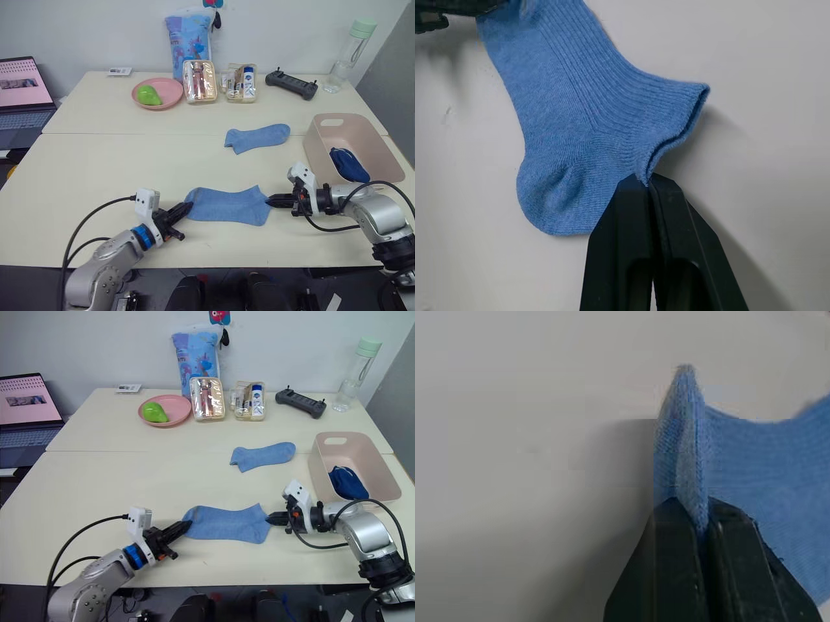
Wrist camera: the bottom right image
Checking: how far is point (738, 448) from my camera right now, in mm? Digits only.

145

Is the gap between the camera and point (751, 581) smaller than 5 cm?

No

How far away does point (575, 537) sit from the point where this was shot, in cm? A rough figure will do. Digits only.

10

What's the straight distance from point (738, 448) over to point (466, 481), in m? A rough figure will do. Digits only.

0.09

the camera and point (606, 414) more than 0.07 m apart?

Yes

